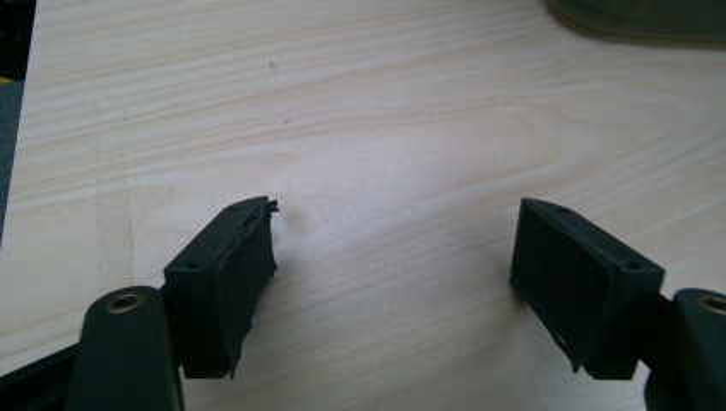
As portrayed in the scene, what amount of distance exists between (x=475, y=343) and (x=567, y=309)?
31mm

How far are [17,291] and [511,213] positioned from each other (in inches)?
5.68

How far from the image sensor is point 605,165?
0.123m

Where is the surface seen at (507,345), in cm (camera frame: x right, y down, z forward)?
(3.8, 3.6, 9.6)

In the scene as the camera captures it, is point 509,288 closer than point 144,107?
Yes

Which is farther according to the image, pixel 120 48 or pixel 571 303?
pixel 120 48

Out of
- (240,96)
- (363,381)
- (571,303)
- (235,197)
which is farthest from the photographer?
(240,96)

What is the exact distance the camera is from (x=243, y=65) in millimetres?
145

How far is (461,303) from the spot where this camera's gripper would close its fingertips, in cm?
2.9

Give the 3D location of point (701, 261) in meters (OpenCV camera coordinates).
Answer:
(0.098, 0.016, 0.107)

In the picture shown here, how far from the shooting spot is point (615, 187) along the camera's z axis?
11.9 cm

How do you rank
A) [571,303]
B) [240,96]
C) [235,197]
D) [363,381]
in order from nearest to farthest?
[571,303] < [363,381] < [235,197] < [240,96]

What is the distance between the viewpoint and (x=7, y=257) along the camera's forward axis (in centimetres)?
10.8

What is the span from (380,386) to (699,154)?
0.429ft

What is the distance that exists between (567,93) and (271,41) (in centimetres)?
11.8

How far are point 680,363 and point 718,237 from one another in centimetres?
8.4

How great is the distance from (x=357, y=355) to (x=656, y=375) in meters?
0.061

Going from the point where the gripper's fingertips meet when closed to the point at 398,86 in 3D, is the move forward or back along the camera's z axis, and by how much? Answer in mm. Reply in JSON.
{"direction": "forward", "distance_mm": 27}

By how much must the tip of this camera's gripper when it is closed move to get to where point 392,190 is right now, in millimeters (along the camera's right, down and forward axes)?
(0, -12, 5)

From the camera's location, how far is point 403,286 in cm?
10.4

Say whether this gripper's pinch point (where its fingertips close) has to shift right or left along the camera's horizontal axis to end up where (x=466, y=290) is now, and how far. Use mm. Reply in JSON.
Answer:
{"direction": "right", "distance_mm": 19}

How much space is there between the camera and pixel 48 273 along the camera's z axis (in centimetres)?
10.6

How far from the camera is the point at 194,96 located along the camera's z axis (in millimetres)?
138

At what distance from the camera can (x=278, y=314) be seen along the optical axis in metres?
0.100

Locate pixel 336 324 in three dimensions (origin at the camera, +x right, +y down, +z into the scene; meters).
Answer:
(-0.007, 0.031, 0.099)

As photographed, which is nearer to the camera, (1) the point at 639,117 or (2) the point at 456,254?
(2) the point at 456,254

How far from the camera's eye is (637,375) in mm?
85
